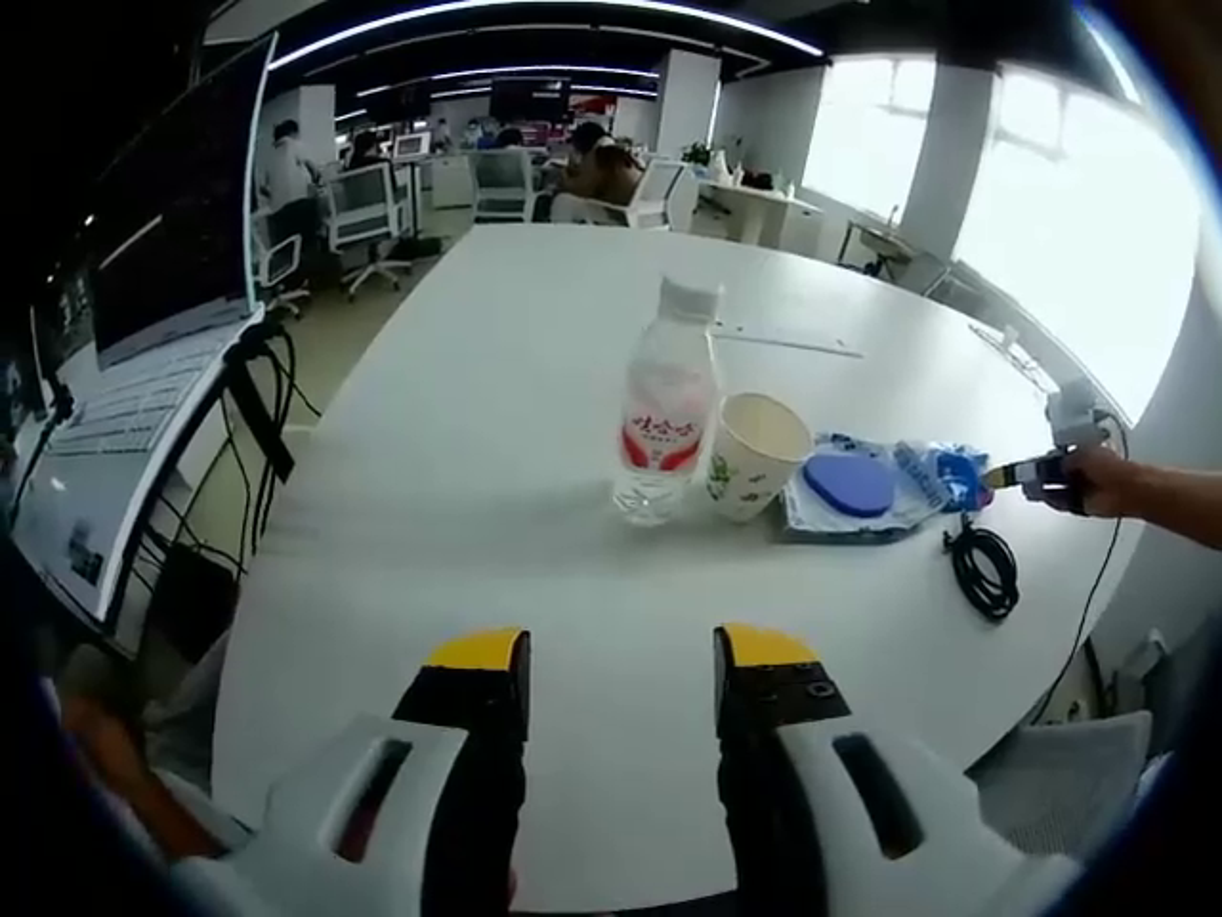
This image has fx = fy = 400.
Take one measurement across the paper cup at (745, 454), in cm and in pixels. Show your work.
Real span ≈ 8.8 cm
Endpoints: (711, 497), (784, 406)
Span in the image = sqrt((784 - 711)^2 + (497 - 406)^2) = 117 px
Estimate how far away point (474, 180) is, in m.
2.116
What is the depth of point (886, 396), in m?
0.481
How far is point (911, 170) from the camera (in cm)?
206.7
